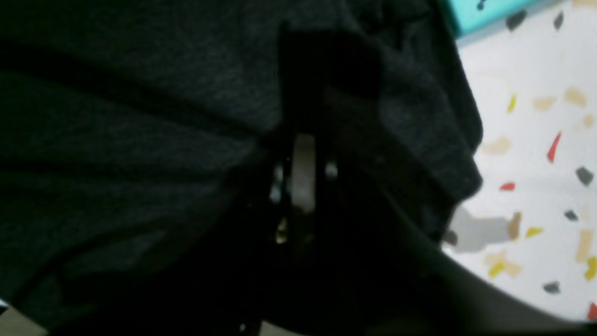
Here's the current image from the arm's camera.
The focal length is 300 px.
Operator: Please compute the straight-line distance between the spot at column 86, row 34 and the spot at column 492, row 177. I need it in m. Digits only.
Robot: 0.166
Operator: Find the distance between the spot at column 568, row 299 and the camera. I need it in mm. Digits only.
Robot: 155
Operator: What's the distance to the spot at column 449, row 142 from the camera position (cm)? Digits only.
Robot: 11.2
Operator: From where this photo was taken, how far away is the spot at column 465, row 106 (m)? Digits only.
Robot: 0.120
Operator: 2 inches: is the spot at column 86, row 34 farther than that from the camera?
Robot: Yes
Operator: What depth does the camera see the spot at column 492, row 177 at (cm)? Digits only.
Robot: 13.3
